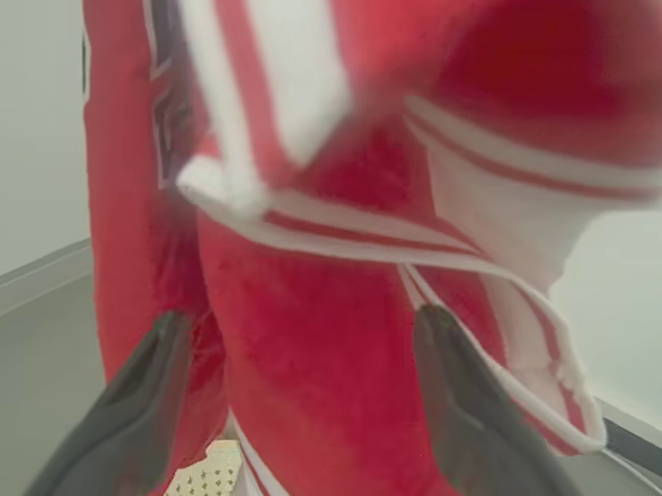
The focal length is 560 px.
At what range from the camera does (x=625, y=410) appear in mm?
681

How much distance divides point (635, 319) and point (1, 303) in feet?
2.775

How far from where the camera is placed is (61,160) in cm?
79.4

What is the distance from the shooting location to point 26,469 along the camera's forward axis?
0.639 meters

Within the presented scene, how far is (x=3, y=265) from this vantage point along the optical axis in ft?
2.560

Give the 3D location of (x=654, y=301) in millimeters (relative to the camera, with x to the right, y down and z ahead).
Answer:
(343, 58, 611)

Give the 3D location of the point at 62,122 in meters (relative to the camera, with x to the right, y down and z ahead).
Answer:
(-0.383, -0.179, 0.775)

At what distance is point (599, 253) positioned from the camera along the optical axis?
2.059 feet

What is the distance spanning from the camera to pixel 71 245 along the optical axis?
2.806 feet

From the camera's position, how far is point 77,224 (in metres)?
0.851

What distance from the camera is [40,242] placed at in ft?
2.667

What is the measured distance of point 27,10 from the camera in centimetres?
68.7

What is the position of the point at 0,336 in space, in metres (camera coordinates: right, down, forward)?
(-0.511, 0.136, 0.818)
